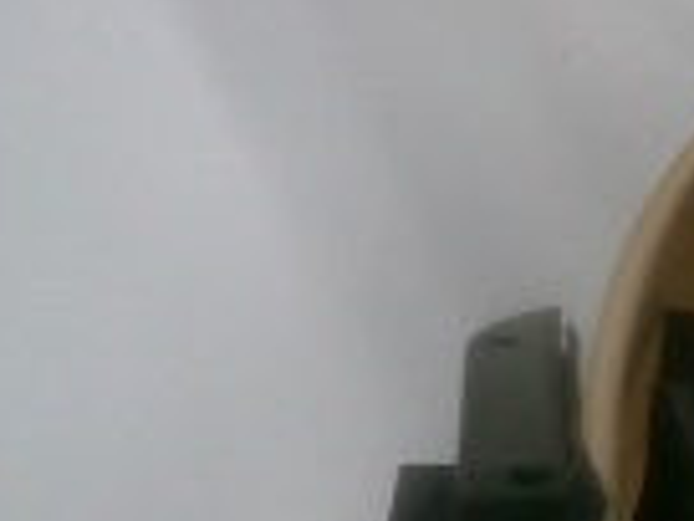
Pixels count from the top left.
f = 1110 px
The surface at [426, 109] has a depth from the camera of 7.0 inches.
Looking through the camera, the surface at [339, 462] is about 6.2 inches away.
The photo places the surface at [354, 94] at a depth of 7.1 inches.
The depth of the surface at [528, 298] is 6.5 inches.
